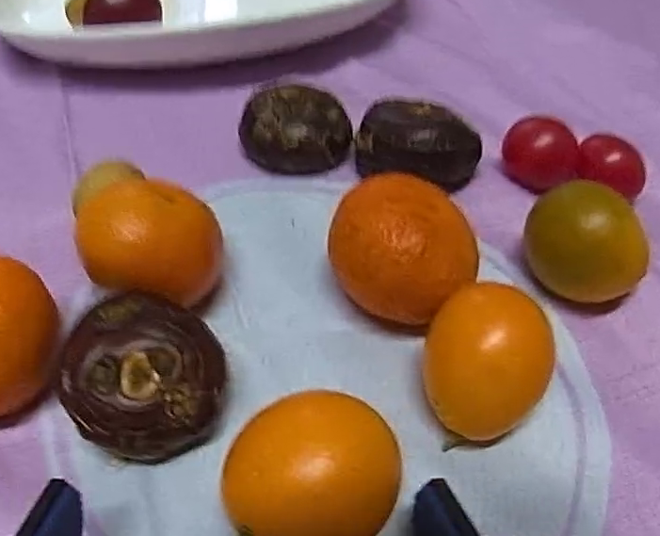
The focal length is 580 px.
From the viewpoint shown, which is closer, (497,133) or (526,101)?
(497,133)

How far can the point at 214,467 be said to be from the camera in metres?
0.137

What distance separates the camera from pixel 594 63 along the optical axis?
29.7 cm

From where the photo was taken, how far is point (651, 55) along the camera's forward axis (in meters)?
0.316

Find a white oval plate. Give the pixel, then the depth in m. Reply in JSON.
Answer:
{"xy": [347, 6], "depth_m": 0.245}

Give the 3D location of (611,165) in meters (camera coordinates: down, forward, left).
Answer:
(-0.042, 0.205, -0.110)

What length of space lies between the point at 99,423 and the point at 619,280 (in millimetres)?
154

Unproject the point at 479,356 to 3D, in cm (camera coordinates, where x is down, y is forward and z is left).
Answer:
(2.0, 13.2, -3.6)

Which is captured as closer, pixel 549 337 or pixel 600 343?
pixel 549 337

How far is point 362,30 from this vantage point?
300mm

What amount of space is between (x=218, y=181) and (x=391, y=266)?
0.086 m

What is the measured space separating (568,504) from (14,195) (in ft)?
0.710

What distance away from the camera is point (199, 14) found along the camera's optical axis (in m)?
0.302

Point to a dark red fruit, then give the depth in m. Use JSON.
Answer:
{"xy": [120, 3], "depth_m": 0.239}

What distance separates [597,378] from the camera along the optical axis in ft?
0.532

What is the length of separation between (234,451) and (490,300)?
7.1 centimetres

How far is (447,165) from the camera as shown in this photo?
20.1 centimetres

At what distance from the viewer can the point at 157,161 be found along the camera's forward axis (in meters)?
0.215

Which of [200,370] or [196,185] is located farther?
[196,185]
